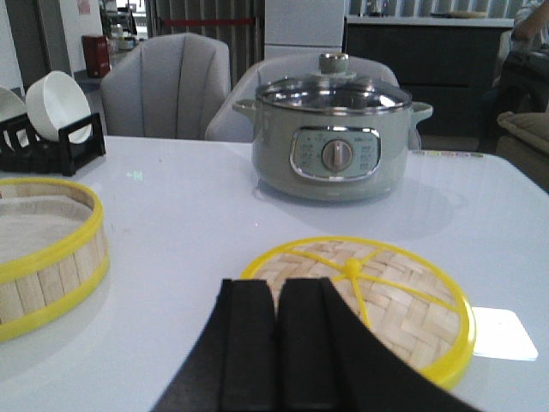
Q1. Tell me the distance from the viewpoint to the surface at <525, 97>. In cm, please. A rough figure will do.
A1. ~188 centimeters.

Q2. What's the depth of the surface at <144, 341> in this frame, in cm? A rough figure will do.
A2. ~36 centimeters.

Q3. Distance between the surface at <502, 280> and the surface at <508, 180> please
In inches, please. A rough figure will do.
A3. ~13 inches.

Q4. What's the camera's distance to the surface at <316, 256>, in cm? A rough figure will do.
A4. ~43 centimeters.

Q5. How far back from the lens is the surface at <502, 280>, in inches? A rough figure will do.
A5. ~18 inches.

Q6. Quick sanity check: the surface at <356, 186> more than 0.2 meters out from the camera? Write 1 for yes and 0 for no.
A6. 1

